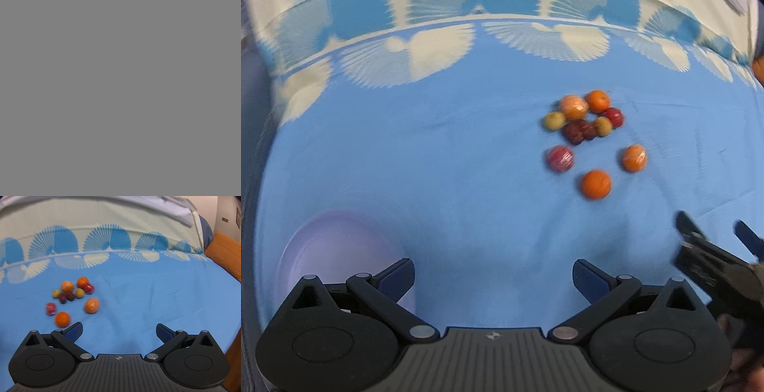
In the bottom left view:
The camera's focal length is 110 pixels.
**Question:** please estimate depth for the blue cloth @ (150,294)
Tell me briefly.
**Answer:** 13.1 inches.

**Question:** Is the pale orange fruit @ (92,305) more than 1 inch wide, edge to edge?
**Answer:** Yes

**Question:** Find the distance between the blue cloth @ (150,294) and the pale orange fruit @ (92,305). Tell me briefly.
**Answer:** Looks like 7.0 inches.

